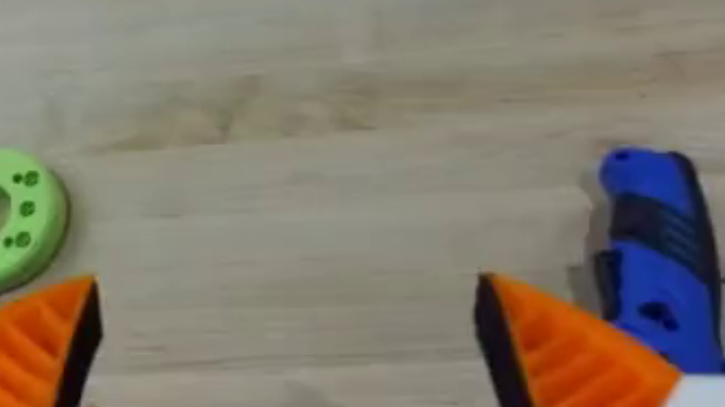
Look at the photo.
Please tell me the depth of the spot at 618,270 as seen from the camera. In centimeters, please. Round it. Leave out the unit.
39
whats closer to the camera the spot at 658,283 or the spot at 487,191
spot at 658,283
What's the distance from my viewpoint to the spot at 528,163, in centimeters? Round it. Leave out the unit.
45
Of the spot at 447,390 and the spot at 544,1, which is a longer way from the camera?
spot at 544,1
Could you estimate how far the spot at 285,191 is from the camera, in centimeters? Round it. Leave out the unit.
45
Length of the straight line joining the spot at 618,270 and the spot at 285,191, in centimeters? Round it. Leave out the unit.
18
